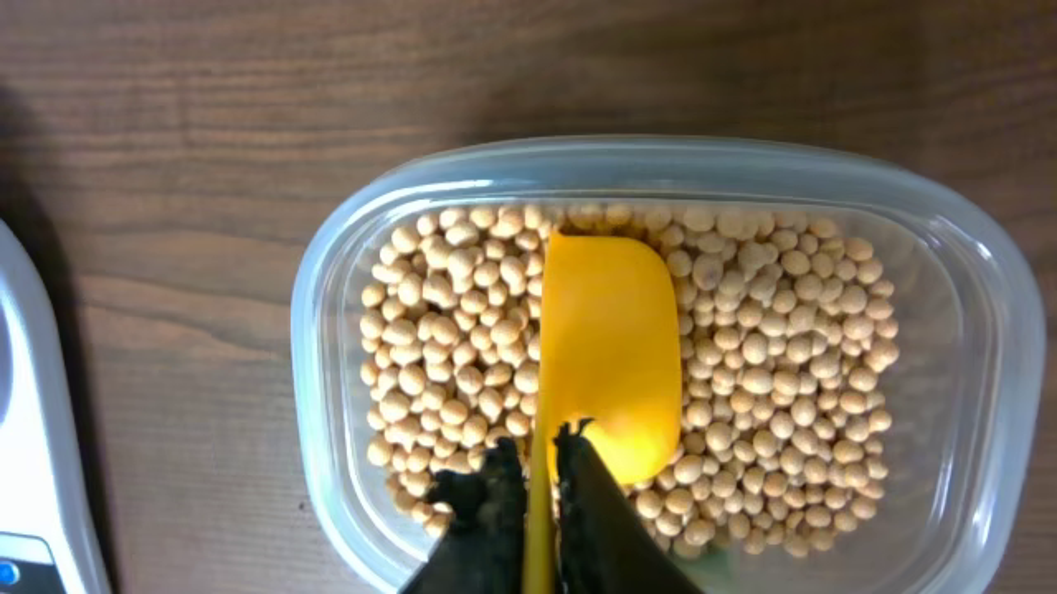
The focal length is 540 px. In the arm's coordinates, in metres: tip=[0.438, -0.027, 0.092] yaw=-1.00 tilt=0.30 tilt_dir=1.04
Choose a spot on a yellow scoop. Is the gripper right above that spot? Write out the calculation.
Yellow scoop: pixel (611, 373)
Spot straight below the gripper: (547, 402)
Error right in the image: about 0.015 m
Error up in the image: about 0.016 m
Image right, in the arm's axes = (cos(yaw), sin(yaw)) = (cos(-1.00), sin(-1.00)) = (0.540, -0.841)
Image up, in the arm's axes = (-sin(yaw), cos(yaw)) = (0.841, 0.540)
Move = error right * image right + error up * image up = 0.015 * (0.540, -0.841) + 0.016 * (0.841, 0.540) = (0.022, -0.004) m
New position = tip + move = (0.438, -0.027) + (0.022, -0.004) = (0.460, -0.031) m
Length of the move = sqrt(0.022^2 + (-0.004)^2) = 0.022 m
Lined up (within 0.02 m)? 0.022 >= 0.02, so no
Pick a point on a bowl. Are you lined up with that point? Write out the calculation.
Bowl: pixel (963, 381)
Spot straight below the gripper: (547, 402)
Error right in the image: about 0.090 m
Error up in the image: about 0.013 m
Image right, in the arm's axes = (cos(yaw), sin(yaw)) = (cos(-1.00), sin(-1.00)) = (0.540, -0.841)
Image up, in the arm's axes = (-sin(yaw), cos(yaw)) = (0.841, 0.540)
Move = error right * image right + error up * image up = 0.090 * (0.540, -0.841) + 0.013 * (0.841, 0.540) = (0.060, -0.069) m
New position = tip + move = (0.438, -0.027) + (0.060, -0.069) = (0.498, -0.096) m
Length of the move = sqrt(0.060^2 + (-0.069)^2) = 0.091 m
Lined up (within 0.02 m)? 0.091 >= 0.02, so no
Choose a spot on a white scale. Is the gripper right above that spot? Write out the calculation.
White scale: pixel (50, 545)
Spot straight below the gripper: (547, 402)
Error right in the image: about -0.219 m
Error up in the image: about -0.096 m
Image right, in the arm's axes = (cos(yaw), sin(yaw)) = (cos(-1.00), sin(-1.00)) = (0.540, -0.841)
Image up, in the arm's axes = (-sin(yaw), cos(yaw)) = (0.841, 0.540)
Move = error right * image right + error up * image up = -0.219 * (0.540, -0.841) + (-0.096) * (0.841, 0.540) = (-0.199, 0.132) m
New position = tip + move = (0.438, -0.027) + (-0.199, 0.132) = (0.239, 0.105) m
Length of the move = sqrt((-0.199)^2 + 0.132^2) = 0.239 m
Lined up (within 0.02 m)? 0.239 >= 0.02, so no
